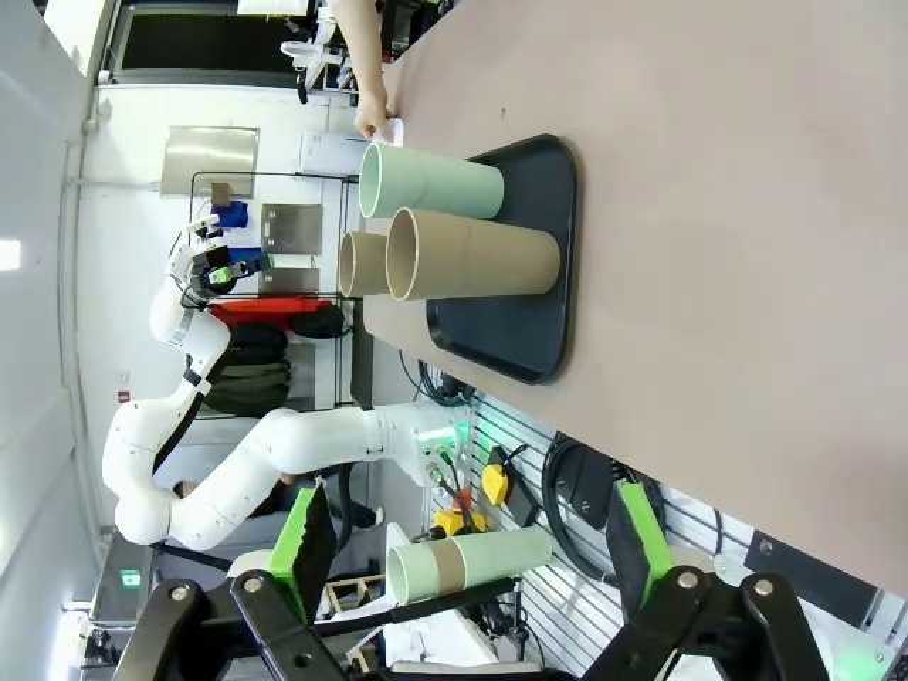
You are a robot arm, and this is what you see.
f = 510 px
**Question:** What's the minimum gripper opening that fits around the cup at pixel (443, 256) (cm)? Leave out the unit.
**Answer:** 7.0

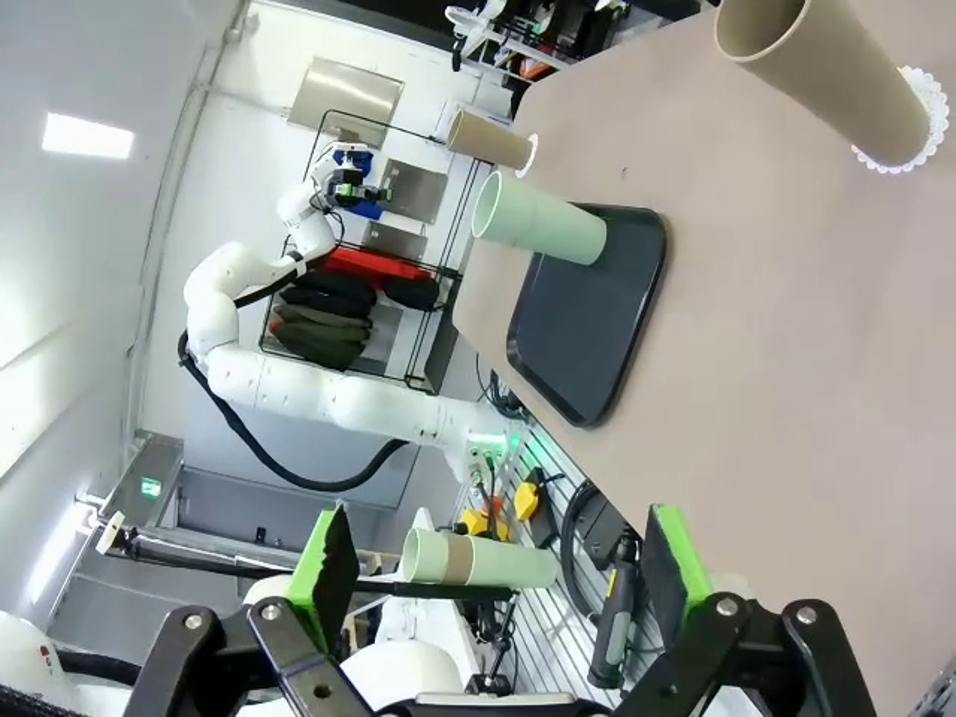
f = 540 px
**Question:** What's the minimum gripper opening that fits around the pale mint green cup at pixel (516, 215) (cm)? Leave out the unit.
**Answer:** 7.0

